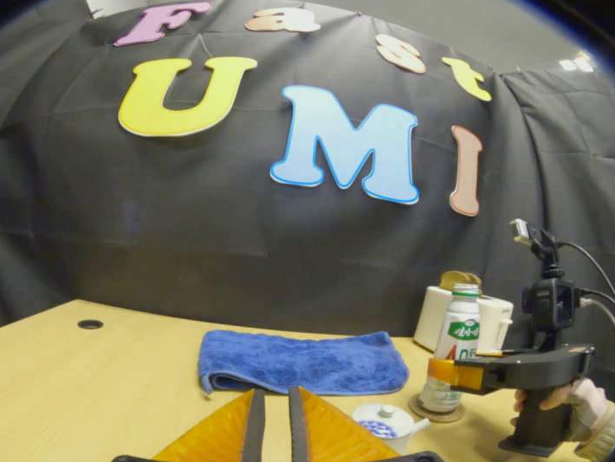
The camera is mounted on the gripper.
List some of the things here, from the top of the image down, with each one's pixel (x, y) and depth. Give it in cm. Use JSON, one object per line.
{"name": "yellow letter U", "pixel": [142, 111], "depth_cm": 58.0}
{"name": "blue letter M", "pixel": [318, 118], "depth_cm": 67.0}
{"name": "blue towel", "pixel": [370, 363], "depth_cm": 47.0}

